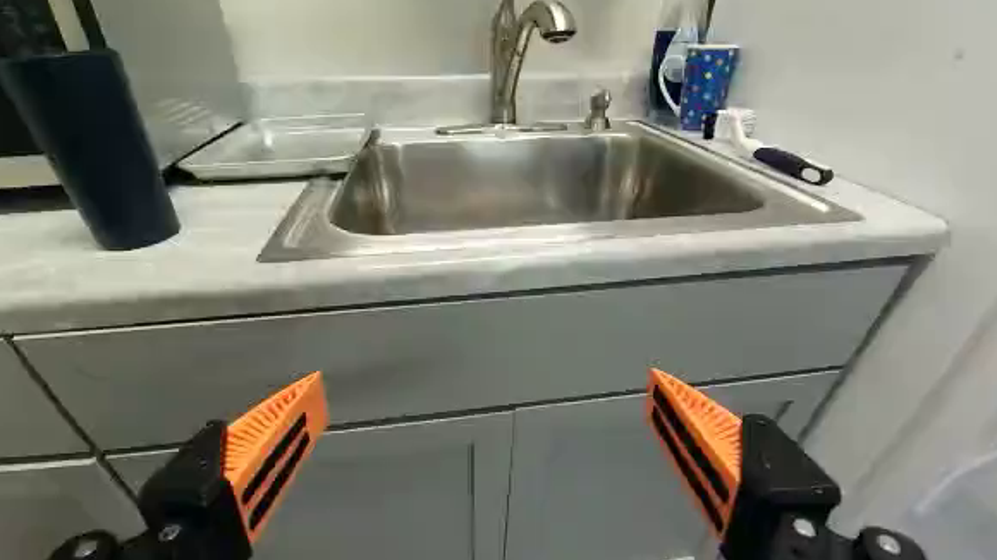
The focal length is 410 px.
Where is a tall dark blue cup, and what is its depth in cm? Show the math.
Position in the image: (93, 145)
Edge pixels: (53, 54), (128, 250)
Size in the image = √((128 − 53)² + (250 − 54)²) = 210 px
Physical size ≈ 17.0 cm
Distance = focal length × physical size ÷ size in the image = 410 × 17.0 ÷ 210 = 33.2 cm
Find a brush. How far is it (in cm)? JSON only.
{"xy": [774, 158], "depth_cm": 59.2}
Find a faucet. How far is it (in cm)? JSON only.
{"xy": [509, 59], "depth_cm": 71.0}
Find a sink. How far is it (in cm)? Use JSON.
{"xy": [310, 227], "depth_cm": 43.7}
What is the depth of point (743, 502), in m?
0.115
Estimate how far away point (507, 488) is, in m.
0.577
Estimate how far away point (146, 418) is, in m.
0.427
